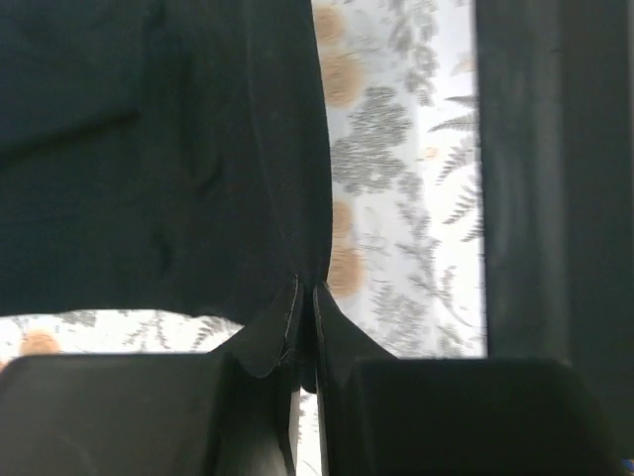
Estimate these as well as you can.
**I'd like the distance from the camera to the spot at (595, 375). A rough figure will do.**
3 centimetres.

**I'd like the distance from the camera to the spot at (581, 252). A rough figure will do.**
30 centimetres.

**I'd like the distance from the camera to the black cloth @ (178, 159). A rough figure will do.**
29 centimetres.

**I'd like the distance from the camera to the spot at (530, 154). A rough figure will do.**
30 centimetres.

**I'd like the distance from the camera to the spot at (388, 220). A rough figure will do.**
30 centimetres.

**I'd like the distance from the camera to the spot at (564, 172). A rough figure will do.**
30 centimetres.

